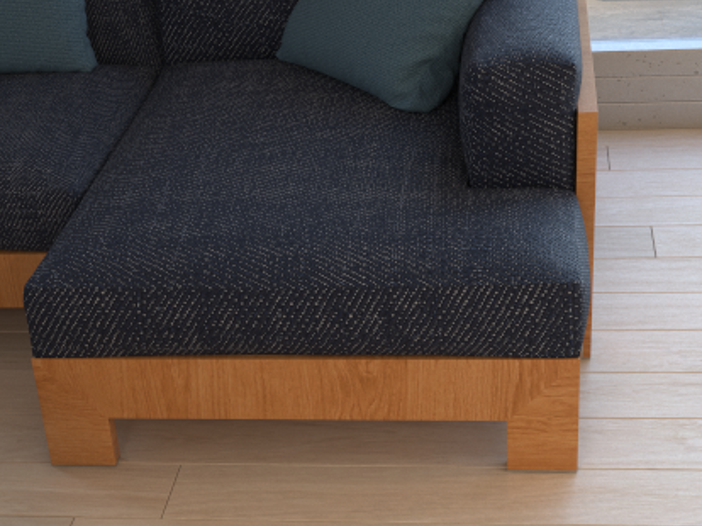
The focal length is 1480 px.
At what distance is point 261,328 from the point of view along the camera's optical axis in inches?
103

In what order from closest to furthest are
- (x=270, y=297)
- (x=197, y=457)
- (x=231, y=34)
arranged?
(x=270, y=297) < (x=197, y=457) < (x=231, y=34)

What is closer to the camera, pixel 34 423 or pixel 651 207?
pixel 34 423

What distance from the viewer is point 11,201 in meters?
3.06

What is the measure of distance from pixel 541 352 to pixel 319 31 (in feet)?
3.72

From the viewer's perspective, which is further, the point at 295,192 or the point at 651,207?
the point at 651,207

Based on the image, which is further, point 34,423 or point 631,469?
point 34,423

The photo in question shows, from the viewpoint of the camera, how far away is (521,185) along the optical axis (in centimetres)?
290

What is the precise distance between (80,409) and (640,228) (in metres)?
1.53

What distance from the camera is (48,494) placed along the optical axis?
2720mm

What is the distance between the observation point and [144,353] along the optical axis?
8.77ft

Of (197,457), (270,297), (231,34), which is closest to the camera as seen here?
(270,297)

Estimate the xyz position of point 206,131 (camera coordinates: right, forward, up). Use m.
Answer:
(-0.31, 3.17, 0.28)

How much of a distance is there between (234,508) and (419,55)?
1.10 meters

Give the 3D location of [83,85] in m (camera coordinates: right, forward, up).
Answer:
(-0.63, 3.50, 0.41)

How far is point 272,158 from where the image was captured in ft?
9.87

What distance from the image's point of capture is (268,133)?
3.14 metres

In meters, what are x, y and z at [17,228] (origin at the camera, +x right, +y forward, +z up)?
(-0.69, 3.07, 0.07)

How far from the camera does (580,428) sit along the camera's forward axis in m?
2.82

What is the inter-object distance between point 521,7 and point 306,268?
82 cm

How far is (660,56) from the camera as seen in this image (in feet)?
13.4

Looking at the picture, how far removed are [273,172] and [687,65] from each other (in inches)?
63.3

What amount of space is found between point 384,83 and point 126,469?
102 cm
